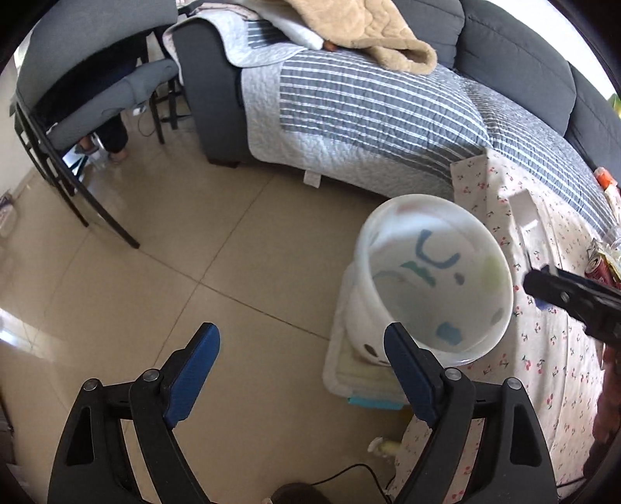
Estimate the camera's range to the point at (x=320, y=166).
537 mm or so.

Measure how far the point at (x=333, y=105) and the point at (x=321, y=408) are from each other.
About 588 mm apart.

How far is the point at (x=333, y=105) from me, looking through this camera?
Roughly 394 mm from the viewpoint.

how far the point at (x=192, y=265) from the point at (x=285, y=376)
Roughly 335 mm in a straight line.

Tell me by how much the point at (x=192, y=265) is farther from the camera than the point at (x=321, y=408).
It's 141 mm deeper.

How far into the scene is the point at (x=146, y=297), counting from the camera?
Somewhere near 487 mm.

